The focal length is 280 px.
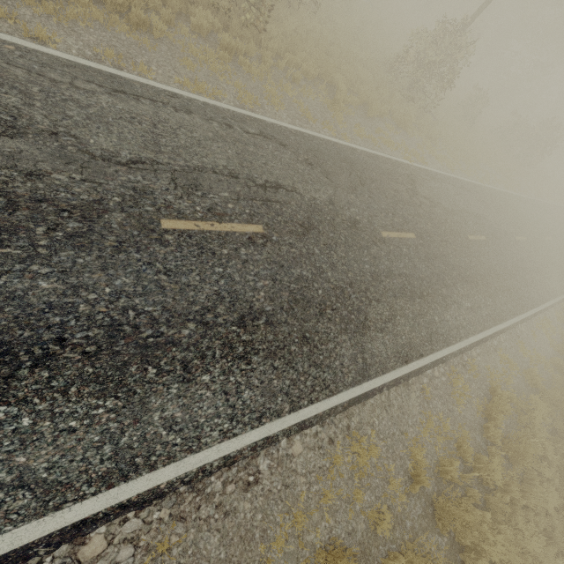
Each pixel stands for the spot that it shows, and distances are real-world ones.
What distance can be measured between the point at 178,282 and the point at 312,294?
271 centimetres

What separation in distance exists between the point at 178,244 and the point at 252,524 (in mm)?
4354

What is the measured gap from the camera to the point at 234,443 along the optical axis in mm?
4133

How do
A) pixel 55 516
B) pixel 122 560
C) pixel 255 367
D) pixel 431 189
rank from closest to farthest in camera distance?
pixel 55 516, pixel 122 560, pixel 255 367, pixel 431 189

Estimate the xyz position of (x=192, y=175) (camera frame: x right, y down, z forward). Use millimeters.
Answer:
(-1751, -2078, 5520)

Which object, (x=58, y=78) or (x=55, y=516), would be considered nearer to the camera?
(x=55, y=516)

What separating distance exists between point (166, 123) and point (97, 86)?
128 cm

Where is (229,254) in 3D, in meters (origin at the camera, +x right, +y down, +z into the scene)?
(-0.97, -0.52, 5.23)

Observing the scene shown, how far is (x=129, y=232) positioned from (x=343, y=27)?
55.4 feet

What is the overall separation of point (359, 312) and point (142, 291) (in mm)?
4525

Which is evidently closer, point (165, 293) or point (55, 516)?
point (55, 516)

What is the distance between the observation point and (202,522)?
3707mm

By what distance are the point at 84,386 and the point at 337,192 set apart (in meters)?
7.11

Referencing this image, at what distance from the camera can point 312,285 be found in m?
6.02

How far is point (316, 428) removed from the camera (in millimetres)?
5047

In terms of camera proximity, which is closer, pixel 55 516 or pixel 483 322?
pixel 55 516

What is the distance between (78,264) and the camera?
3.89 m

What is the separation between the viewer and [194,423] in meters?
3.94

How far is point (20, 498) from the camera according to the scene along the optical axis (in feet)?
9.45

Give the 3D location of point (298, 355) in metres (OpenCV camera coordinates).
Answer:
(0.30, 1.36, 5.22)

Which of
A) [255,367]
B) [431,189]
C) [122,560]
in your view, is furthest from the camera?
[431,189]

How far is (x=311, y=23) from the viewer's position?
471 inches

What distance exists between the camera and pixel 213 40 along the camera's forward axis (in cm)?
822
